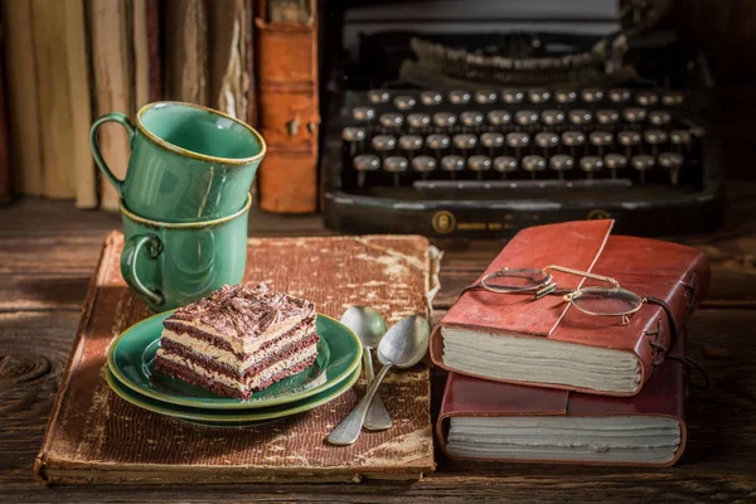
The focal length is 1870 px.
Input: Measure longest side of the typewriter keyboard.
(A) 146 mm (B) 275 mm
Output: (B)
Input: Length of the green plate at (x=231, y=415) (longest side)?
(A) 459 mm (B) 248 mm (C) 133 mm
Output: (C)
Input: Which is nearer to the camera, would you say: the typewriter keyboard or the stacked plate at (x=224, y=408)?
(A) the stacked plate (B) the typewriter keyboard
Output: (A)
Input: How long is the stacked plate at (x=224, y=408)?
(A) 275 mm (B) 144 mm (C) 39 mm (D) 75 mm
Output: (B)
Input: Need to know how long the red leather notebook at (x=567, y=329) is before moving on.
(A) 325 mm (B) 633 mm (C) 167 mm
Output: (C)
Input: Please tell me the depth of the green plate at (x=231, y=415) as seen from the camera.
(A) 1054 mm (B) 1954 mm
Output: (A)
